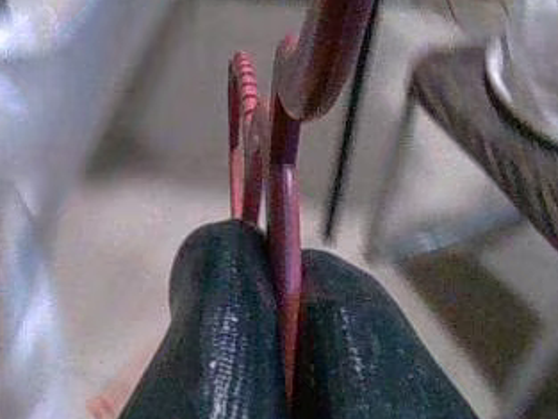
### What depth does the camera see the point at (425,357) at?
2.9 inches

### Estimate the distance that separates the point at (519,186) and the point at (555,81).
6.2 inches

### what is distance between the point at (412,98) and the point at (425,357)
43.7 inches

